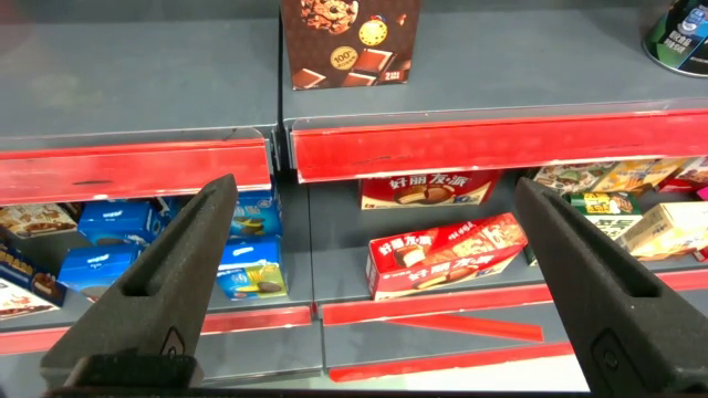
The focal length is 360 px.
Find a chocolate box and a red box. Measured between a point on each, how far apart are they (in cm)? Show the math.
Chocolate box: pixel (350, 37), depth ≈ 28.4 cm
Red box: pixel (422, 260), depth ≈ 56.0 cm
Gap in the image plane ≈ 25.0 cm
Depth gap = 56.0 - 28.4 = 27.6 cm
Distance = √(gap in the image plane² + depth gap²) = √(25.0² + 27.6²) = 37.2 cm
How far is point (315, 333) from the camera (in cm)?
76.6
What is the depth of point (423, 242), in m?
0.575
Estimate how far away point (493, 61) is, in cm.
33.3
